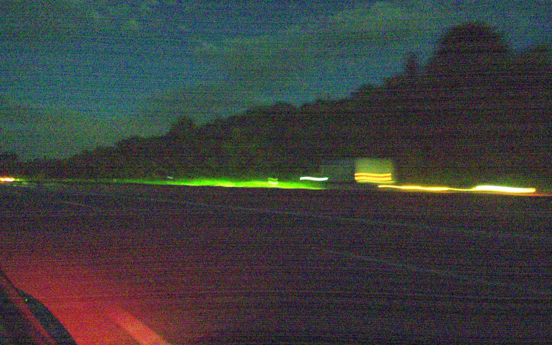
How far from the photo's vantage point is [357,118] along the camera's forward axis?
1229 inches

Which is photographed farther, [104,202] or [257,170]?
[257,170]

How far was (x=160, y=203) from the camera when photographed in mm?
15547

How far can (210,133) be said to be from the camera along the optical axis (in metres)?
49.2

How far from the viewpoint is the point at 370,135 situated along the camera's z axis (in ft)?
105

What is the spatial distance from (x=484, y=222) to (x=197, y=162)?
55692 millimetres

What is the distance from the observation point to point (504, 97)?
24.3 metres

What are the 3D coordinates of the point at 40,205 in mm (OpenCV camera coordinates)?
(-13243, 1866, 16390)

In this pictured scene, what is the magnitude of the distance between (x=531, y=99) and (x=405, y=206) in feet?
71.3

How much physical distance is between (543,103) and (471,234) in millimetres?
23965

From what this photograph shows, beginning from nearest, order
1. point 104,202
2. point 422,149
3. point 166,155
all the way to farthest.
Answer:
1. point 104,202
2. point 422,149
3. point 166,155

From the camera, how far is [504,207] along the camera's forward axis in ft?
24.8

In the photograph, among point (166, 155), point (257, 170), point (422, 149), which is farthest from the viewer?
point (166, 155)

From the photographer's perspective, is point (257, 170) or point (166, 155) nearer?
point (257, 170)

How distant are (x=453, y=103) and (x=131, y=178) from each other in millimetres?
68357

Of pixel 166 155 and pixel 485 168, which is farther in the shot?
pixel 166 155

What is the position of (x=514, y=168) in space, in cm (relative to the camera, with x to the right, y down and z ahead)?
(2165, -28, 2555)

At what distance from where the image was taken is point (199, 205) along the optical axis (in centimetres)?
1422

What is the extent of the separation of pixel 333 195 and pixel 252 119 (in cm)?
3440

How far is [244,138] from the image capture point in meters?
44.5

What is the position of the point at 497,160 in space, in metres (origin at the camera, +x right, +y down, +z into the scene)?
(19.79, -0.96, 25.12)

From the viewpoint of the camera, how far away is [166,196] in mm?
18723

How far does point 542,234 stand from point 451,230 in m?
1.79
